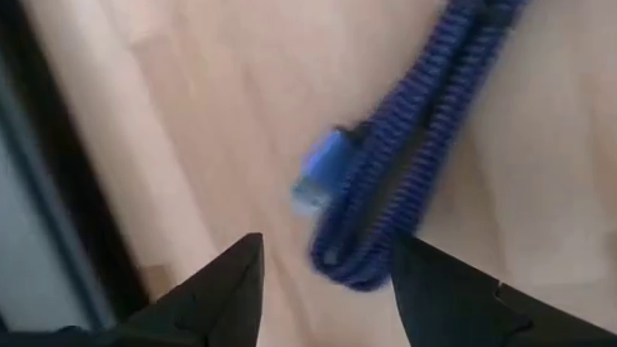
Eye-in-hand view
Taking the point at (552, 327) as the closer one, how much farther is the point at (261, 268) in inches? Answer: 1.4 in.
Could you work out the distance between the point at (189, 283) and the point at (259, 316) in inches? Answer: 1.0 in.
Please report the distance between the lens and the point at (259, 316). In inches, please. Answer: 3.7 in.
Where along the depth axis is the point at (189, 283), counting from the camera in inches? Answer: 2.9 in.
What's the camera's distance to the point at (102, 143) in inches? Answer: 5.9 in.
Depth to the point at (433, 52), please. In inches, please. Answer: 3.7 in.
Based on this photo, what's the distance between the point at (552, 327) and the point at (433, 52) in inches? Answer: 2.4 in.
